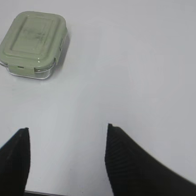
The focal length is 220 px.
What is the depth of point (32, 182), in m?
0.317
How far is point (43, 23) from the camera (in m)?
0.417
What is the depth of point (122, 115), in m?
0.376
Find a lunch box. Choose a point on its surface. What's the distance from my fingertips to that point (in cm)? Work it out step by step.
Where the fingertips would meet: pixel (68, 143), depth ≈ 12.1 cm
Lunch box: pixel (33, 43), depth ≈ 38.7 cm
Forward = object depth − fingertip depth = 38.7 − 12.1 = 26.6 cm
Right of the fingertips ≈ -6.5 cm
Down from the fingertips ≈ -11.8 cm
Straight-line distance = √(forward² + right² + down²) = √(26.6² + (-6.5)² + (-11.8)²) = 29.8 cm
